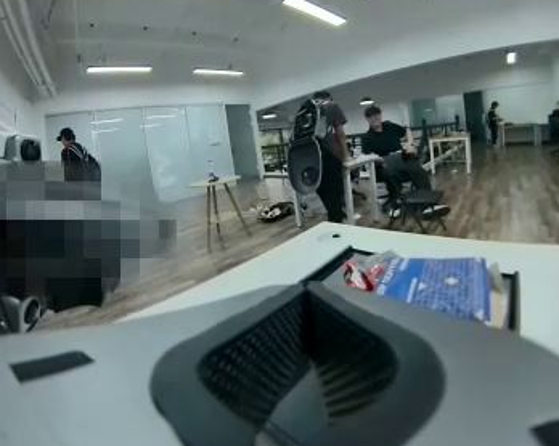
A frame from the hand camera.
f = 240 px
The blue packet — depth? Don't guess: give 'N/A' if it isn't shown. Answer: 0.23 m from the camera.
What depth would a depth sensor at the camera report for the surface at (137,156)? Answer: The surface at (137,156) sits about 5.04 m away.
Is the red packet farther from the camera than the surface at (208,251)? Don't guess: give 'N/A' if it isn't shown. Answer: No.
